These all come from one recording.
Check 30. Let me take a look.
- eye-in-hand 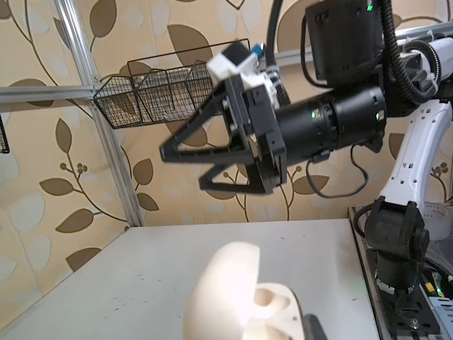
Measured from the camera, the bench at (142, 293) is 0.562m away.
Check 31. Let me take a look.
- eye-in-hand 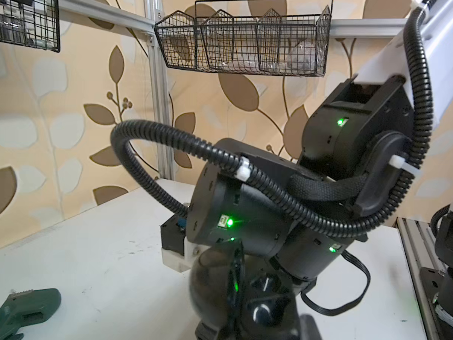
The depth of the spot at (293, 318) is 0.075m.
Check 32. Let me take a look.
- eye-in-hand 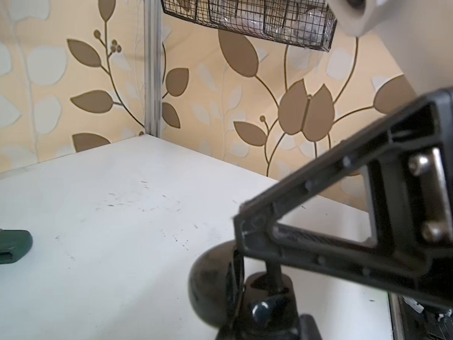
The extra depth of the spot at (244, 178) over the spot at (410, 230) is 0.575m.
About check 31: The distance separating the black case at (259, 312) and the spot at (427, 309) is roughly 0.410m.
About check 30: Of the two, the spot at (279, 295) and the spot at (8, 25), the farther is the spot at (8, 25).
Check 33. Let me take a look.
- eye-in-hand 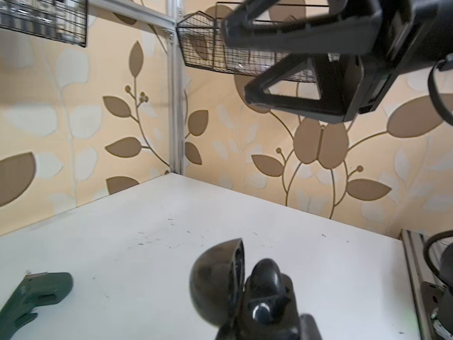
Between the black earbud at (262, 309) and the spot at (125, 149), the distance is 0.730m.
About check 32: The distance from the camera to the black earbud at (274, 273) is 0.092m.
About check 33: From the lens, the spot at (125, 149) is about 0.751m away.
